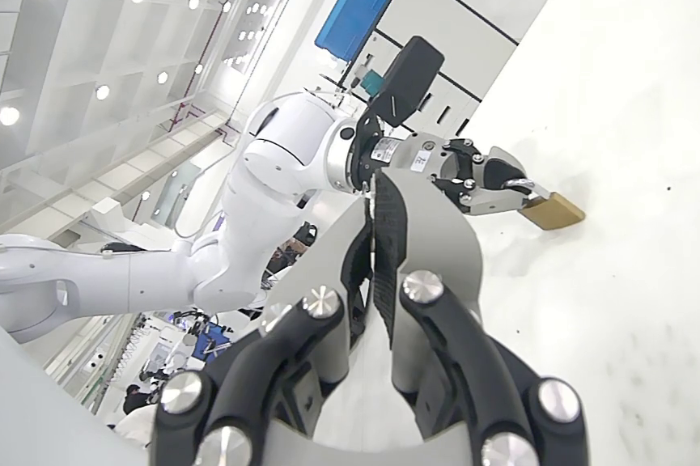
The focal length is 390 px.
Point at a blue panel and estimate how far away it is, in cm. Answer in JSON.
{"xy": [354, 10], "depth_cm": 195.4}
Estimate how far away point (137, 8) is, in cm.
420.8
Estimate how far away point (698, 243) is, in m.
0.213
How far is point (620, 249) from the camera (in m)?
0.261
